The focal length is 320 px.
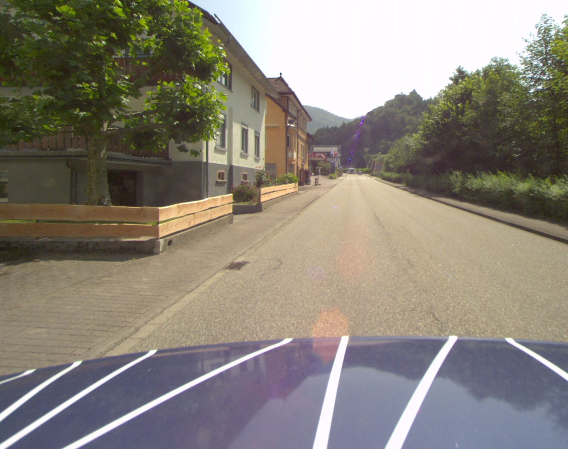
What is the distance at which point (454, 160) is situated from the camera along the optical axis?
25.1 metres

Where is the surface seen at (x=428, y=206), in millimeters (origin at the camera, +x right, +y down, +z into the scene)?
(7552, -869, 15586)

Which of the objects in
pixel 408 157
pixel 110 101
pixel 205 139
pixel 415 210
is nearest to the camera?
pixel 110 101

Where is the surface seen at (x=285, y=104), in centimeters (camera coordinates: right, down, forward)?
(20, -1085, 2851)

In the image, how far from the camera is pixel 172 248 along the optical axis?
22.8ft

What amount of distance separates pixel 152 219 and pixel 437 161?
29.3 metres

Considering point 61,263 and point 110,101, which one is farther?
point 110,101

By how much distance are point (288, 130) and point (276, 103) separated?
98.9 inches

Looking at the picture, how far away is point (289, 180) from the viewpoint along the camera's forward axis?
21.1 meters

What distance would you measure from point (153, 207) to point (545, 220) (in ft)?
48.3

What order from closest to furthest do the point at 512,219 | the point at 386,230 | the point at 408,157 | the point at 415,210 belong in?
1. the point at 386,230
2. the point at 512,219
3. the point at 415,210
4. the point at 408,157

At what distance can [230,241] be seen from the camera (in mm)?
8379

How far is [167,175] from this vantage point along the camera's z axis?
1400 cm

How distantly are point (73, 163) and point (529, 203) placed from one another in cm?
1411

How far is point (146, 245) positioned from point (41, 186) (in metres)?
5.40

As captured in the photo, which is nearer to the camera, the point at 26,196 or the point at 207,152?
the point at 26,196

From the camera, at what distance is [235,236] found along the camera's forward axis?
8830 millimetres

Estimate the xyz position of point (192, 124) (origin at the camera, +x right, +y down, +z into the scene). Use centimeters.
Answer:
(-221, -251, 829)

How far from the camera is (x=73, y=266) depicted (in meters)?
6.38

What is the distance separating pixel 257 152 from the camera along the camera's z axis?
70.1ft

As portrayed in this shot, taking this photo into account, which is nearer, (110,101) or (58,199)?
(110,101)

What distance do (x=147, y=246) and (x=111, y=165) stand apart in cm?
557

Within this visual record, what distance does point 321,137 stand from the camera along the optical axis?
45.6 metres
